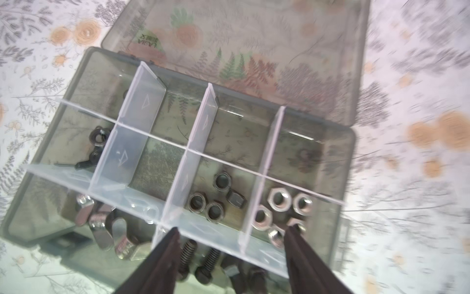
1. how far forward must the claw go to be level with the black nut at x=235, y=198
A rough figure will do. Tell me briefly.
Something like 7 cm.
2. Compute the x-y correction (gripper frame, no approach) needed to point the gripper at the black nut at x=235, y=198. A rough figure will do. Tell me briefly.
It's 1 cm to the right and 4 cm down.
